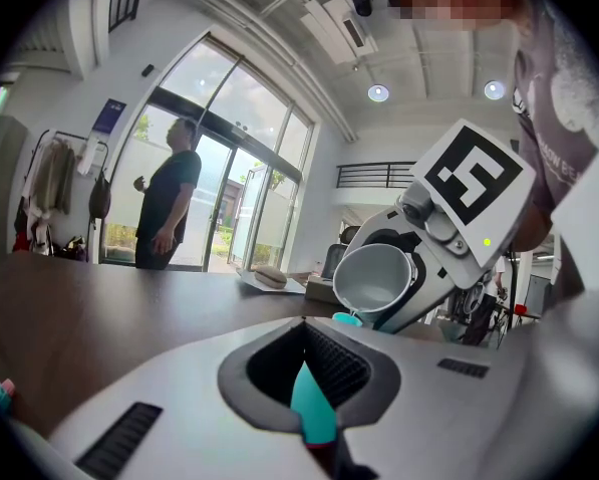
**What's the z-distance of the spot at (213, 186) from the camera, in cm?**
231.1 cm

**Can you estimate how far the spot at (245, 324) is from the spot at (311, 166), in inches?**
155.3 in

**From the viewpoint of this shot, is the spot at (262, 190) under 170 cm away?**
no

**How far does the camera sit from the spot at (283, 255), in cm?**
375.0 cm

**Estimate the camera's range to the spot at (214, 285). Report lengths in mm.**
449 mm

